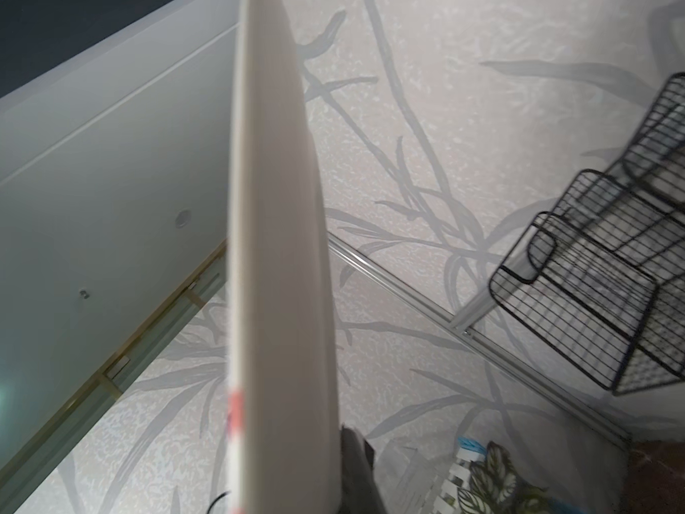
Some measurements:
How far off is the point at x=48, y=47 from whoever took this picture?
Close to 133.9 cm.

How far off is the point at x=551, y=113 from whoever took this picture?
Close to 44.6 cm.

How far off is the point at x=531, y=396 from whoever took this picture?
Close to 84.0 cm.

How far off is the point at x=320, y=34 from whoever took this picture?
Close to 54.5 cm.

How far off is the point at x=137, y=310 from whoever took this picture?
Close to 232.0 cm.

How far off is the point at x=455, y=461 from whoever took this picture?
Close to 70.4 cm.

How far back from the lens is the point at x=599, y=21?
Looks like 36.4 cm.

